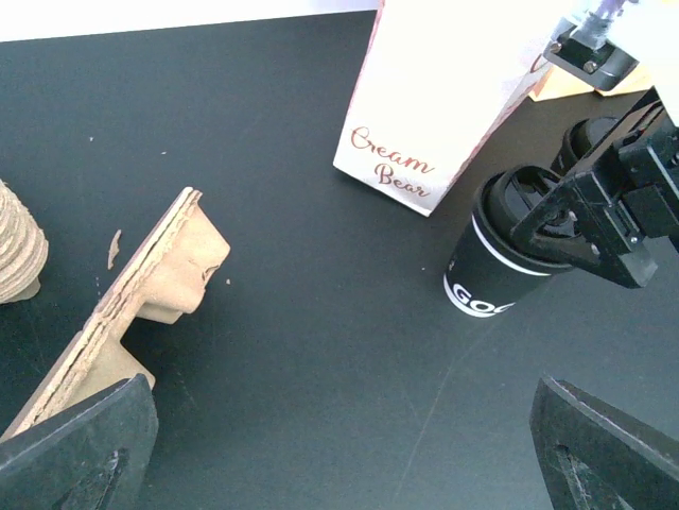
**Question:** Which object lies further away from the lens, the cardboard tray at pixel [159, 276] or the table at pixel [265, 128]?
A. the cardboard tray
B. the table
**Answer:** B. the table

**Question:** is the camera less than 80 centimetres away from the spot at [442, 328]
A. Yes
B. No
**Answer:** A. Yes

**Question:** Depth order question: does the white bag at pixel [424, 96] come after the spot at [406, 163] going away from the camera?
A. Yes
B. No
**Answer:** B. No

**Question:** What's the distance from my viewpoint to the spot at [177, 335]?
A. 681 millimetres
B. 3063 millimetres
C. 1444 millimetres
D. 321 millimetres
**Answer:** D. 321 millimetres

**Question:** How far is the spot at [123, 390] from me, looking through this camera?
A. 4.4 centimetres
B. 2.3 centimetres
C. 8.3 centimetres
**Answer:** C. 8.3 centimetres

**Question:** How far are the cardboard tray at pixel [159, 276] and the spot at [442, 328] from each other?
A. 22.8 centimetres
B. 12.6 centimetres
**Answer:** A. 22.8 centimetres

